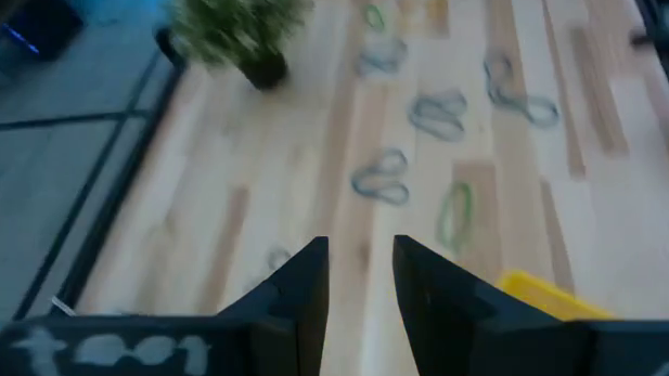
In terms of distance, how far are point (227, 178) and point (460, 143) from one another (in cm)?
32.3

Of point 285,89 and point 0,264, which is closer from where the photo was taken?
point 285,89

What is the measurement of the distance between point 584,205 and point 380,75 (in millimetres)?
316

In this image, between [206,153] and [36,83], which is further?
[36,83]

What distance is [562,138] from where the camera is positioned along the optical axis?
0.398m

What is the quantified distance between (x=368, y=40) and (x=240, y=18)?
0.741ft

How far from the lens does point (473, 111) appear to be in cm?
45.0

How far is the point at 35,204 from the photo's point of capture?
1965 mm

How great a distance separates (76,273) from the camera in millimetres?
481

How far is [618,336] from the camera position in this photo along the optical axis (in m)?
0.036

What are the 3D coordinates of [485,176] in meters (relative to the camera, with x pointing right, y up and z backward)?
(0.172, 0.014, -0.401)

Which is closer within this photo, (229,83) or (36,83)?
(229,83)

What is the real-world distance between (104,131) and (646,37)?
246.1 centimetres

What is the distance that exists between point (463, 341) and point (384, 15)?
0.625m

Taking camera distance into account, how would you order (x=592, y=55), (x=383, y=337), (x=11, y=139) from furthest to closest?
(x=11, y=139) > (x=592, y=55) > (x=383, y=337)

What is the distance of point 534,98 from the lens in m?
0.435

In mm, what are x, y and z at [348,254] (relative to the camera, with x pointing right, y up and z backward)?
(16, -75, -400)

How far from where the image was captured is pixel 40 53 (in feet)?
8.958

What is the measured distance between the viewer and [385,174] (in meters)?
0.439

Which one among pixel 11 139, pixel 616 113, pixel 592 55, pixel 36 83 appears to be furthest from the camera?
pixel 36 83

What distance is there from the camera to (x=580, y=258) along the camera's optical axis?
1.087ft

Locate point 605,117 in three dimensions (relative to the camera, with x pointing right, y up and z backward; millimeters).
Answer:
(307, 80, -397)

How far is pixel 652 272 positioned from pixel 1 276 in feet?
8.126
